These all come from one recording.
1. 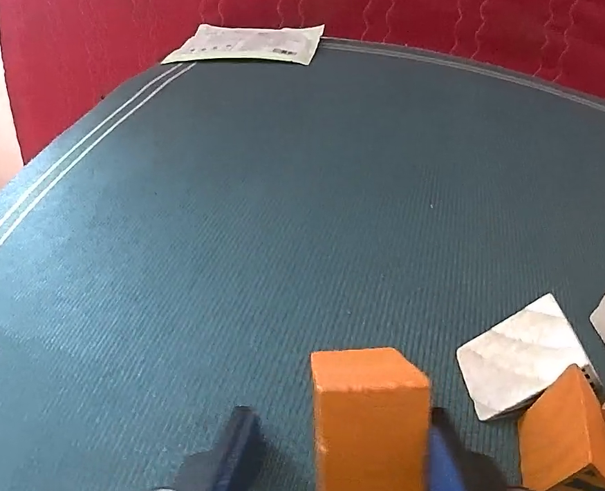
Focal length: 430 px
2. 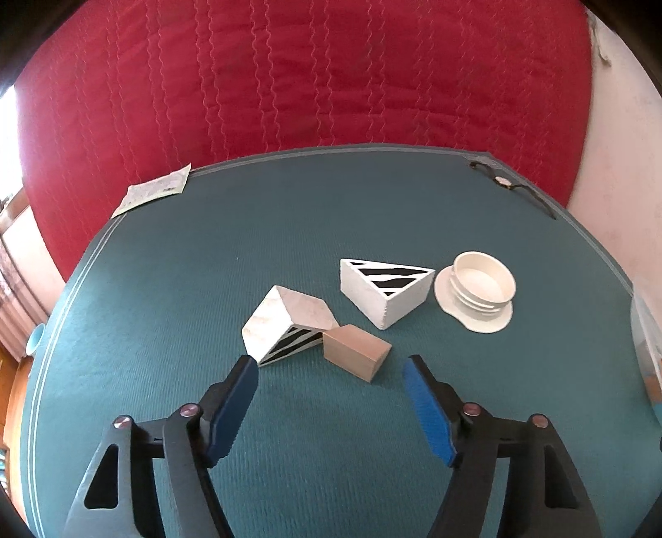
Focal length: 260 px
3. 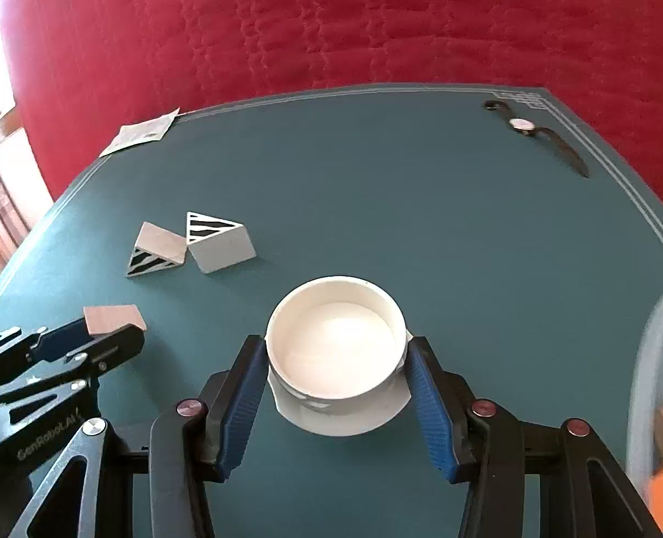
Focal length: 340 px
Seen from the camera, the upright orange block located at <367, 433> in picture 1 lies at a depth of 10 centimeters.
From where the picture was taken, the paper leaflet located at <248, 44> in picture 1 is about 39 centimeters away.
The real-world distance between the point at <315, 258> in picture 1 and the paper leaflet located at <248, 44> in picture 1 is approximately 30 centimeters.
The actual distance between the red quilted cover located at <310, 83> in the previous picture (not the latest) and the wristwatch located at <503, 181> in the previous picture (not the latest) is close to 37 centimeters.
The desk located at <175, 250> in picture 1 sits 18 centimeters from the camera.
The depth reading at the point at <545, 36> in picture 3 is 36 centimeters.
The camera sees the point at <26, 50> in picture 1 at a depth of 55 centimeters.
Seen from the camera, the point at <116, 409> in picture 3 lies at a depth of 16 centimeters.
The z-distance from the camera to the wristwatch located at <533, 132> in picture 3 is 31 centimeters.
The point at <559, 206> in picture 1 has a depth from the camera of 21 centimeters.
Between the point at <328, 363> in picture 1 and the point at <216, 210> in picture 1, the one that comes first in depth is the point at <328, 363> in picture 1.
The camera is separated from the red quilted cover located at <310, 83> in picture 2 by 34 centimeters.
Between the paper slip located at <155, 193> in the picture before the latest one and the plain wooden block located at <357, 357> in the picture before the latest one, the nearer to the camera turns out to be the plain wooden block.
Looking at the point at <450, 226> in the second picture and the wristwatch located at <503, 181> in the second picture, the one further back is the wristwatch located at <503, 181> in the second picture.
